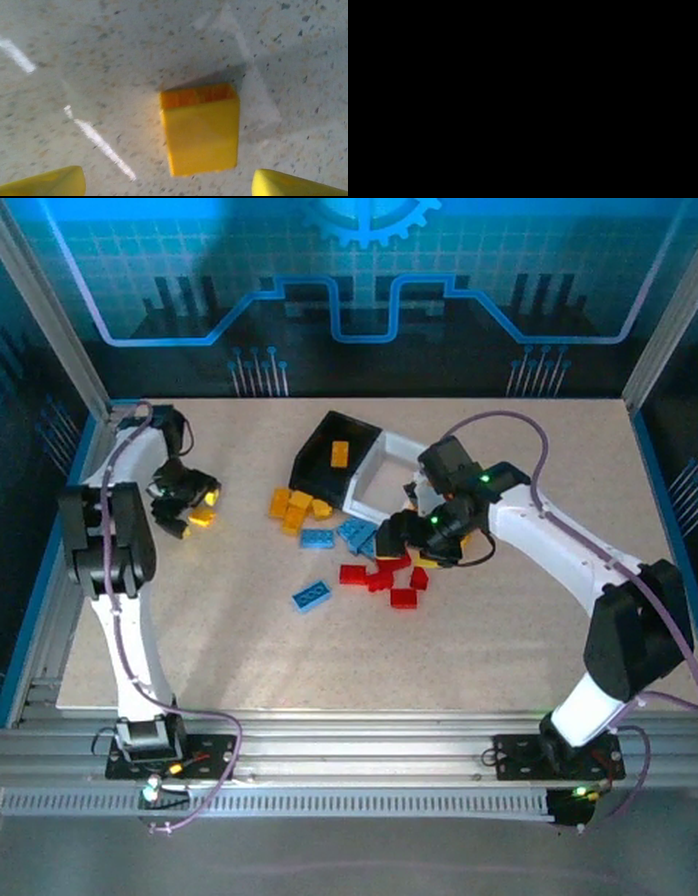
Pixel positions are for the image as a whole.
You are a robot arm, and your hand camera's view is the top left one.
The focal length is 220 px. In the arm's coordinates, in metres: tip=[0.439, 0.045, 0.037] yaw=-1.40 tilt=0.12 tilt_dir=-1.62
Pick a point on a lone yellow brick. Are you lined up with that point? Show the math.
Lone yellow brick: pixel (202, 129)
Going straight down, the gripper lands at: (165, 164)
Error right in the image ≈ 0.015 m
Error up in the image ≈ 0.019 m
Image right, in the arm's axes = (cos(yaw), sin(yaw)) = (cos(-1.40), sin(-1.40)) = (0.170, -0.985)
Image up, in the arm's axes = (-sin(yaw), cos(yaw)) = (0.985, 0.170)
Move = error right × image right + error up × image up = 0.015 × (0.170, -0.985) + 0.019 × (0.985, 0.170) = (0.021, -0.012) m
New position = tip + move = (0.439, 0.045) + (0.021, -0.012) = (0.460, 0.033) m
Distance to move = √(0.021² + (-0.012)²) = 0.024 m
Lined up (within 0.02 m)? 0.024 ≥ 0.02, so no
